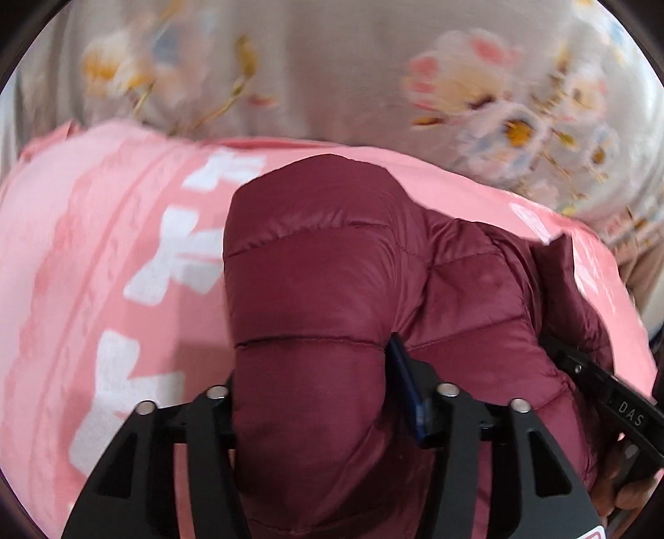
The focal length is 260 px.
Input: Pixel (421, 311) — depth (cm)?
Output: 12.7 centimetres
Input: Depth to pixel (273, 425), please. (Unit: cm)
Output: 6.6 centimetres
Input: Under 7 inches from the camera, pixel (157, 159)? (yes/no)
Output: No
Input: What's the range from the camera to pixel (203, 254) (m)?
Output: 0.214 metres
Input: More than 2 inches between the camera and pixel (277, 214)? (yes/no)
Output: Yes
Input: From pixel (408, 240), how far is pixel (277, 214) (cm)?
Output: 6.9 centimetres
